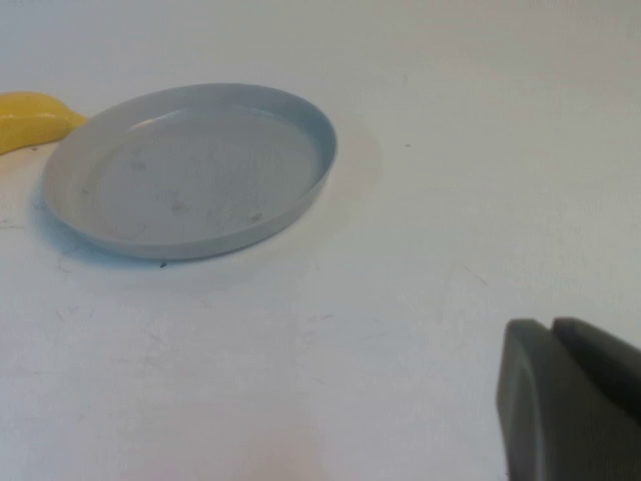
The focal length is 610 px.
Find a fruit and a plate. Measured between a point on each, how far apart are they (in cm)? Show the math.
Fruit: pixel (34, 117), depth ≈ 44.1 cm
Plate: pixel (196, 170), depth ≈ 42.2 cm
Difference across the image ≈ 12.6 cm
Depth difference = 44.1 - 42.2 = 1.9 cm
Total distance = √(difference across the image² + depth difference²) = √(12.6² + 1.9²) = 12.7 cm
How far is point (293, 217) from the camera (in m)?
0.376
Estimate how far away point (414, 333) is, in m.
0.309
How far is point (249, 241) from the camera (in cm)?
36.0
